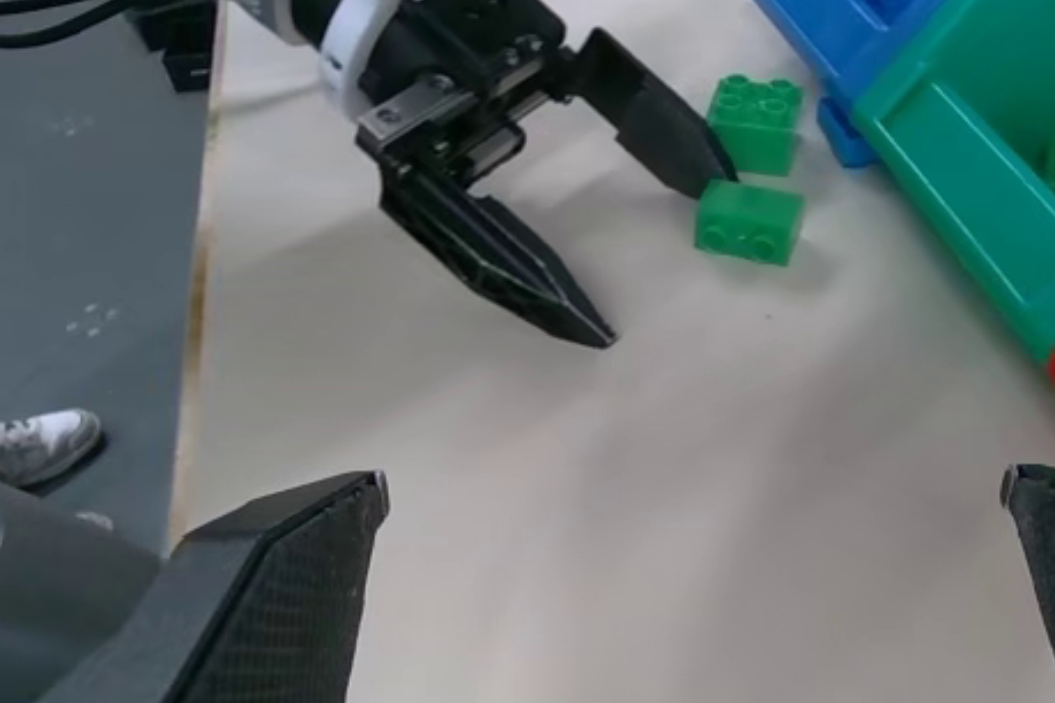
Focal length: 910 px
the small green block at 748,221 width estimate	0.023 meters
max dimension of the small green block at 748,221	0.032 meters
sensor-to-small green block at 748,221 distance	0.287 meters
